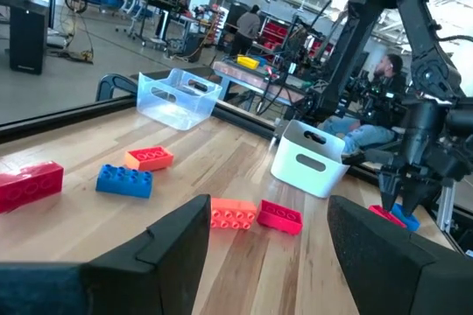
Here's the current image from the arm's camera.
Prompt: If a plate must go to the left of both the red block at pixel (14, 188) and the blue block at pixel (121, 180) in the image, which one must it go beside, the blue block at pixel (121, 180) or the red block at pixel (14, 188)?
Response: The red block.

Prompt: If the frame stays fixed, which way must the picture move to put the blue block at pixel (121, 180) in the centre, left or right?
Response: Right.

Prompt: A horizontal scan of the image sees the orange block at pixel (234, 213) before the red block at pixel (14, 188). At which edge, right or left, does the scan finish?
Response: Left.

